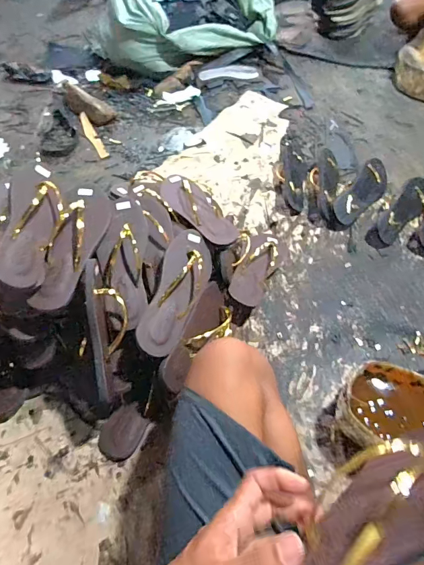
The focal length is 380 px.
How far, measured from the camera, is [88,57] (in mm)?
1544

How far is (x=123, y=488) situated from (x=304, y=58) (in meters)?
1.42

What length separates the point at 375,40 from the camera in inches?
53.84

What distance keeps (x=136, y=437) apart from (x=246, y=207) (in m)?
0.57

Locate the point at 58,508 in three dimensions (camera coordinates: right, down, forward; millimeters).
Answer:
(-247, 358, 698)

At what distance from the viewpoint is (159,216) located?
764 millimetres

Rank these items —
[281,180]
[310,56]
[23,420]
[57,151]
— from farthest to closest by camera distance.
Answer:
[310,56] > [57,151] > [281,180] > [23,420]

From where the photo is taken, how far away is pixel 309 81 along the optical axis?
4.155 ft

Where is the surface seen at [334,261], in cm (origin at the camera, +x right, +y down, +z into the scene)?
(28.7, -5.5, 87.9)

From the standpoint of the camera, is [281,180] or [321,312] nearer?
[321,312]

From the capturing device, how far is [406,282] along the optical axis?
835 mm

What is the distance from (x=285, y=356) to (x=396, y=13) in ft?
4.96

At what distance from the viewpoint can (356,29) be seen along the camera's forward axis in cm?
140.8

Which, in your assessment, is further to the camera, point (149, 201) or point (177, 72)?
point (177, 72)

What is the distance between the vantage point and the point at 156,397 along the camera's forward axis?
72.9 centimetres

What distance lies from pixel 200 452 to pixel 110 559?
0.29 m

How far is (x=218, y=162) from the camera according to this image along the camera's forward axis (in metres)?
1.08

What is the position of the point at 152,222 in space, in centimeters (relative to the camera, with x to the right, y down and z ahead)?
(-11.2, -11.9, 71.8)

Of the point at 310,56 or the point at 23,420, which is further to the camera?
the point at 310,56

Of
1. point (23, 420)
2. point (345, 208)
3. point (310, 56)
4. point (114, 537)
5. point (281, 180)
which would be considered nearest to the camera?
point (114, 537)

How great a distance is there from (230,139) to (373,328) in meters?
0.68

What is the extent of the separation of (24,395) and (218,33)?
1.29 meters

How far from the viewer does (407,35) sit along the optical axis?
1.33 m
